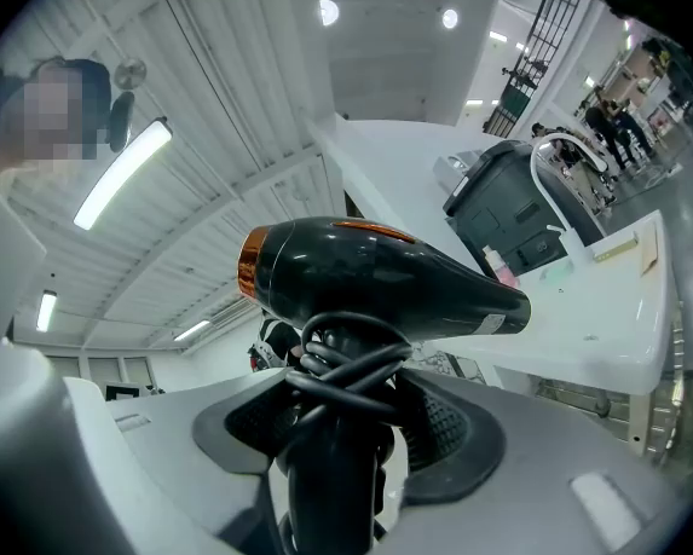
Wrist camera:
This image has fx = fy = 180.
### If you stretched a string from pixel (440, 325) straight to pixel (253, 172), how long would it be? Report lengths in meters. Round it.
2.4 metres or so.

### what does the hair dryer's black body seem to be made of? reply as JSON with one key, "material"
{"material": "plastic"}

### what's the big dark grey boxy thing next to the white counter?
It looks like a plastic bin.

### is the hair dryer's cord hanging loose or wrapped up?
wrapped around the handle

